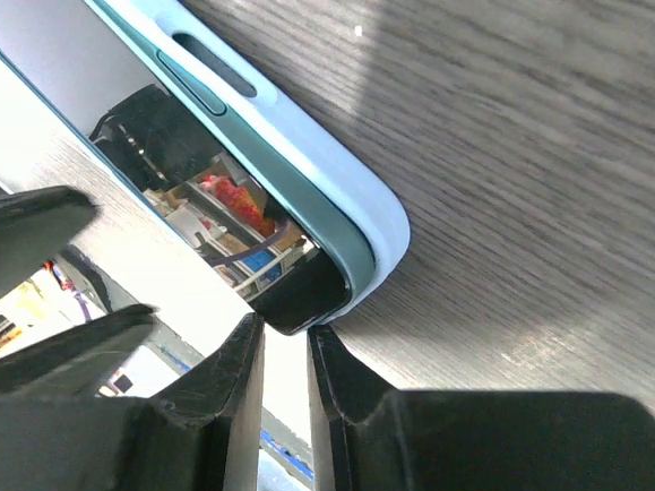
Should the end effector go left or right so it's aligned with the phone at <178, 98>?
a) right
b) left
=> b
